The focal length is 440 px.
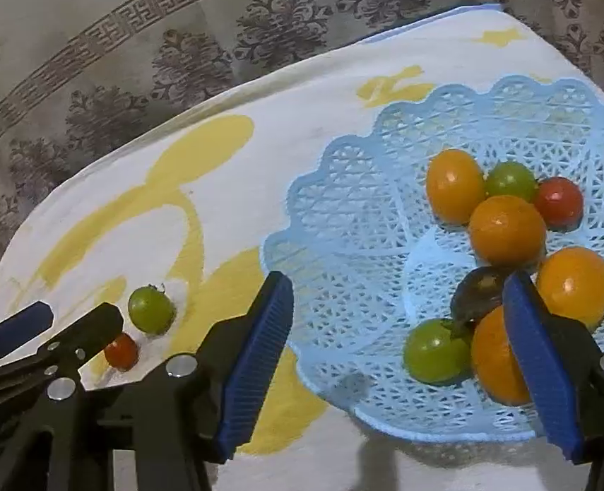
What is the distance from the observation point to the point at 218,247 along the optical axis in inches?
13.97

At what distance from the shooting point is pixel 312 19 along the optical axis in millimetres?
536

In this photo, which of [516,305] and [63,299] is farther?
[63,299]

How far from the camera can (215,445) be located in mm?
73

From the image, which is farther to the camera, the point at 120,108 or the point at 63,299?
the point at 120,108

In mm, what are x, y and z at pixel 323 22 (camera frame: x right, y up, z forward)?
(21, 304, 542)

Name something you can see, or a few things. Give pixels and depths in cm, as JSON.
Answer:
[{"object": "basket", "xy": [328, 203], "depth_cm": 24.7}]

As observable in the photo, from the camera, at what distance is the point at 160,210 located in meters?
0.44

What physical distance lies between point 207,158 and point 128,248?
0.13 m

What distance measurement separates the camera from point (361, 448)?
0.19 m

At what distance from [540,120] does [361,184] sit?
0.12m

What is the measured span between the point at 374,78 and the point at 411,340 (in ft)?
0.96

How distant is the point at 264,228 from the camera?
34.0 cm

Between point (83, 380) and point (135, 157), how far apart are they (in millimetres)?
337

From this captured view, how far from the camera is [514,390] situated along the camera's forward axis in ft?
0.45

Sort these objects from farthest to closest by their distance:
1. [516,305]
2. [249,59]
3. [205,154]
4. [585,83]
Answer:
[249,59], [205,154], [585,83], [516,305]

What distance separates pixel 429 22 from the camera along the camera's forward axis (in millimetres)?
473

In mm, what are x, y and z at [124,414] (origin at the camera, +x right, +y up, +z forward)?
(-38, -35, 80)
